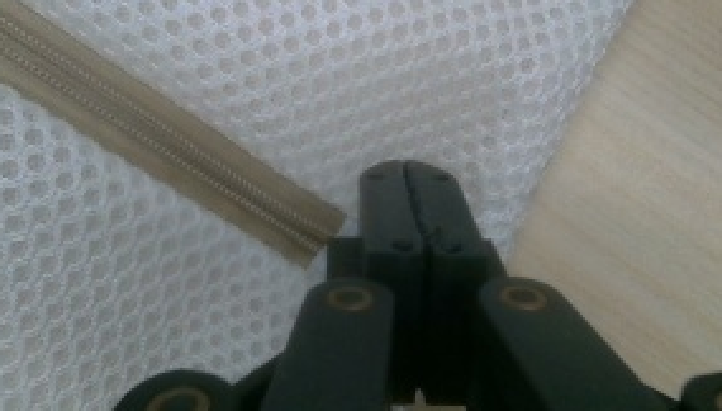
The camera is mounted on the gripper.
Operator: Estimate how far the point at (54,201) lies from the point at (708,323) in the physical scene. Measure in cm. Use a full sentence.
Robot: The real-world distance between the point at (708,323) and the point at (54,201) is approximately 13.1 cm.
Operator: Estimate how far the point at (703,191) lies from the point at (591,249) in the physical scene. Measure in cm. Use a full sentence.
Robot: The real-world distance between the point at (591,249) and the point at (703,191) is approximately 2.6 cm.
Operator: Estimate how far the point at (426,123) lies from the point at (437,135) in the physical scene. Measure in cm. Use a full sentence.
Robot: The real-world distance between the point at (437,135) and the point at (426,123) is approximately 0.3 cm.
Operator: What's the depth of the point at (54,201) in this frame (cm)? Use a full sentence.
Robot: In this image, the depth of the point at (54,201) is roughly 9.6 cm.
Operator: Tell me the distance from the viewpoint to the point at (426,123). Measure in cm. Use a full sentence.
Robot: From the look of it, the point at (426,123) is 9.8 cm from the camera.
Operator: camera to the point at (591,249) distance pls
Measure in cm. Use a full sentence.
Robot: The camera depth at the point at (591,249) is 11.9 cm.
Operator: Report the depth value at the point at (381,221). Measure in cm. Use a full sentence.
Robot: The camera sees the point at (381,221) at a depth of 7.9 cm.
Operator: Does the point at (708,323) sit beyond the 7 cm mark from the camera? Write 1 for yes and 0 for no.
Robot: 1
